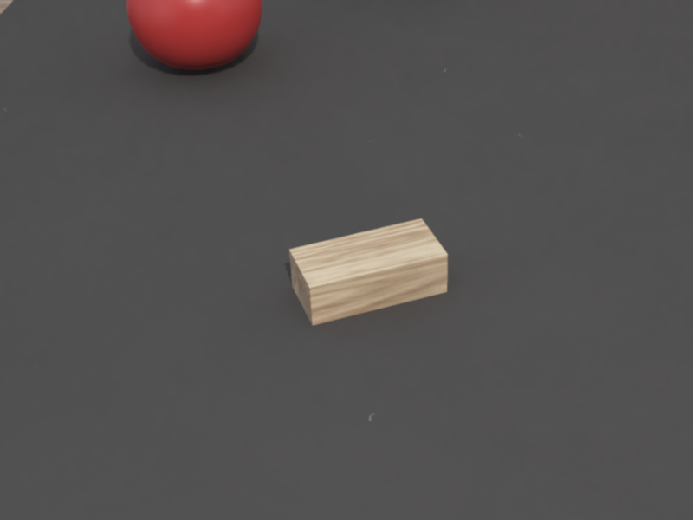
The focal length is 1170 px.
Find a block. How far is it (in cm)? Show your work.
Position in the image: (368, 270)
Edge pixels: (294, 289), (444, 251)
Size in pixels = √((444 − 294)² + (289 − 251)²) = 155 px
Physical size ≈ 5.5 cm
Distance from the camera = focal length × physical size / size in pixels = 1170 × 5.5 / 155 = 41.5 cm
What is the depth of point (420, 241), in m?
0.414
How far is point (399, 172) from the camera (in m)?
0.482
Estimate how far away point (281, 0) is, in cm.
62.6
